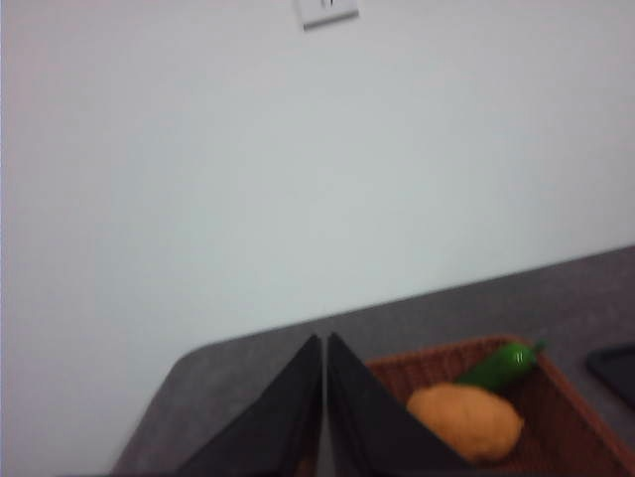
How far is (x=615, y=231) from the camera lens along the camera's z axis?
77.8 cm

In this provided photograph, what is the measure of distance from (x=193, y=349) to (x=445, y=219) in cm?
48.3

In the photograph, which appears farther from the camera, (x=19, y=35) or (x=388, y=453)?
(x=19, y=35)

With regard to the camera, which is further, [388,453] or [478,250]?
[478,250]

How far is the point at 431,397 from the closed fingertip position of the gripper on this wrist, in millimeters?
302

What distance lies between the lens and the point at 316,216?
2.417 feet

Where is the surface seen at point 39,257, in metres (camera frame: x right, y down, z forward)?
(-0.457, 0.030, 0.725)

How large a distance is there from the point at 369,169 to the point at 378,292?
0.211 metres

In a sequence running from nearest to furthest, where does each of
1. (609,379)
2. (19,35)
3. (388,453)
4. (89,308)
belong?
1. (388,453)
2. (609,379)
3. (19,35)
4. (89,308)

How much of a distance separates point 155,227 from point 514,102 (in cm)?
60.5

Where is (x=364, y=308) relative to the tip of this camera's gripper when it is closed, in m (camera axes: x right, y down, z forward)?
(0.068, 0.091, 0.655)

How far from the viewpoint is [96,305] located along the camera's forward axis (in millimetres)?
748

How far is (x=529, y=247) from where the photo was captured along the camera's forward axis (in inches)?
30.45

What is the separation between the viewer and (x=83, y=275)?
0.735 meters

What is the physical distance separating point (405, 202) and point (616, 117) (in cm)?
36.7

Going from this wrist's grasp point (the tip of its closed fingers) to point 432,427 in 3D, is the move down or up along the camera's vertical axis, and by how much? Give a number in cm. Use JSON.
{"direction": "down", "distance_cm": 12.7}

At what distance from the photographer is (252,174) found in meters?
0.715

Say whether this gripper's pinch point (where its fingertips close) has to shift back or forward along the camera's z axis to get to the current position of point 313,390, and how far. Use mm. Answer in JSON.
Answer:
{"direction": "back", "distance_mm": 28}

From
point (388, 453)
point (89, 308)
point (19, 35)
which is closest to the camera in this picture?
point (388, 453)

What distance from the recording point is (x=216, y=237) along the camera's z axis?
73.4cm

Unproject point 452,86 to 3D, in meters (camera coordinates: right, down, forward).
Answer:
(0.200, -0.237, 0.705)

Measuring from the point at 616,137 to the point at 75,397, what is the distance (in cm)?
101.1

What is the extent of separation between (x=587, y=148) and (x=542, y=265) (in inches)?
8.11

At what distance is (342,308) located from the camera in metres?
0.776

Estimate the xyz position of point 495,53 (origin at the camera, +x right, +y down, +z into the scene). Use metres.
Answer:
(0.263, -0.286, 0.699)

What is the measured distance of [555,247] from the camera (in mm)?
777
